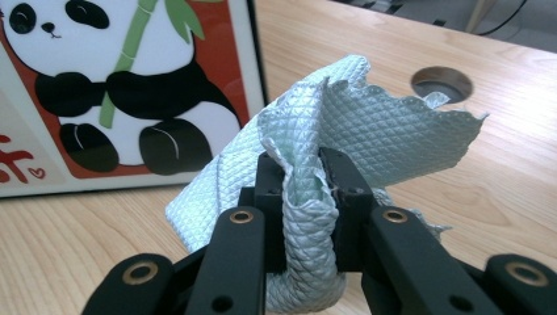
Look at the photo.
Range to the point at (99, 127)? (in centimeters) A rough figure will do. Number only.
19
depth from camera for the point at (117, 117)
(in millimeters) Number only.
186
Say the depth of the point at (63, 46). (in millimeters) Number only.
161
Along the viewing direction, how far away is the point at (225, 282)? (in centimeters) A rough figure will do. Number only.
5
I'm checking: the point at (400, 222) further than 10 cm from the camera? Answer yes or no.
no
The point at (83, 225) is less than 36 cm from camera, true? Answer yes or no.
yes
